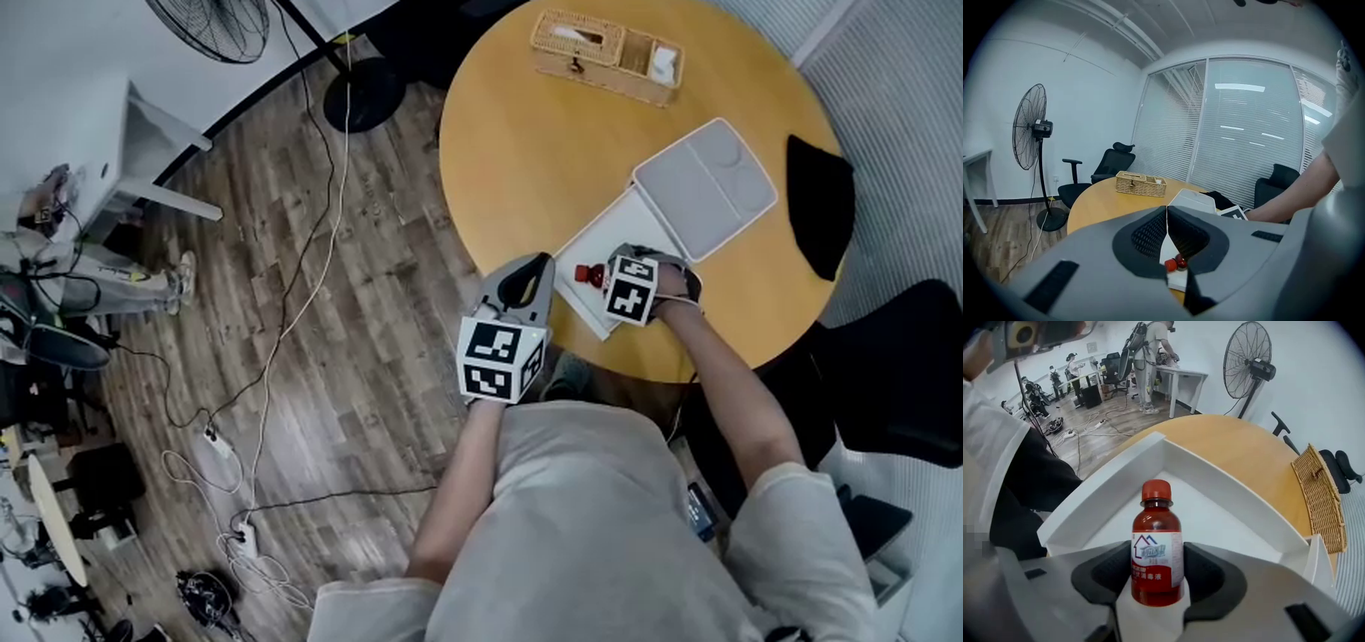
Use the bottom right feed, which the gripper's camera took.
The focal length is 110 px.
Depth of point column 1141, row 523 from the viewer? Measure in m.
Close to 0.092 meters.
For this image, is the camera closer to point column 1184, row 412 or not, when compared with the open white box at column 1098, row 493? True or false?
False.
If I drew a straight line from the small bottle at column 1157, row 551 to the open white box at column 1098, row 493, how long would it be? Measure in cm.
Straight line: 7.4 centimeters.
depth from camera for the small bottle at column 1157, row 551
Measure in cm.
It's 8.0 centimeters away.
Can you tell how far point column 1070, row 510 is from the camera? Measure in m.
Somewhere near 0.073 meters.
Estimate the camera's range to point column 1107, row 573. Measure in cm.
Roughly 5.8 centimeters.
